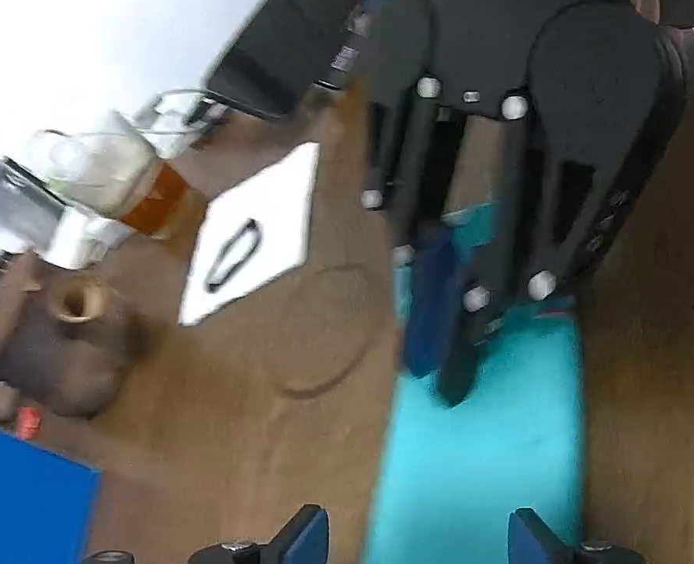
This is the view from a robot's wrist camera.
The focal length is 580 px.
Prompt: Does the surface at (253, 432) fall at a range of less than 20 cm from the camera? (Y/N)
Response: N

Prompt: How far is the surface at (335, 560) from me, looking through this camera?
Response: 20.3 cm, roughly.

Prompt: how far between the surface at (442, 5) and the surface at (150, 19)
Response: Approximately 81.5 cm.

